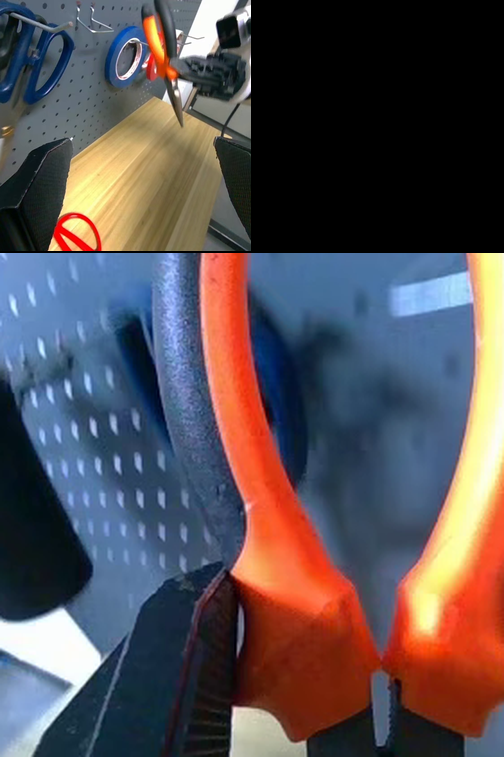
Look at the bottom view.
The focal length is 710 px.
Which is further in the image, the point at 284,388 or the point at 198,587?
the point at 284,388

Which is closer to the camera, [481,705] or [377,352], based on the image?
[481,705]

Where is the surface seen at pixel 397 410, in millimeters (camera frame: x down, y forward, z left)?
(-35, 262, -54)

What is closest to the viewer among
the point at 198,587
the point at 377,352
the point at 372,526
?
the point at 198,587

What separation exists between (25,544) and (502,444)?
317 millimetres

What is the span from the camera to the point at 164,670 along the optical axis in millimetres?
71

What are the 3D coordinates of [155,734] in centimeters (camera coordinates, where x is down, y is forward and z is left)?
(2.1, 6.4, 0.9)

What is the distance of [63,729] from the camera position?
0.223ft

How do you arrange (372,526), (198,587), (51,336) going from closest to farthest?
(198,587), (372,526), (51,336)

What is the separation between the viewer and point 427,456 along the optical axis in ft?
0.878

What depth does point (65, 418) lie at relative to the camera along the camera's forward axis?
1.454ft

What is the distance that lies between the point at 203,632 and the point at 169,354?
0.038 meters

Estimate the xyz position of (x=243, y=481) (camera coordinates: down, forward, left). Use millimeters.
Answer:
(-3, 92, 1)

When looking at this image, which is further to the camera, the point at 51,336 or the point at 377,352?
the point at 51,336

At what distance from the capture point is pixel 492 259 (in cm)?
9.3

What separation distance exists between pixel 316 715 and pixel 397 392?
184mm

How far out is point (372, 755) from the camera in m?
0.092

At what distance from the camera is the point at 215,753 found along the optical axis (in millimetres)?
78

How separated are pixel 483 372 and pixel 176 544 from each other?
362 mm

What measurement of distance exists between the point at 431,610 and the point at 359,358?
183 mm

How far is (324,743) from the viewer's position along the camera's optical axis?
0.094m

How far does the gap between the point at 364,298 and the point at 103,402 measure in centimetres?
20.2

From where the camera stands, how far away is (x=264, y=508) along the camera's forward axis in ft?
0.302
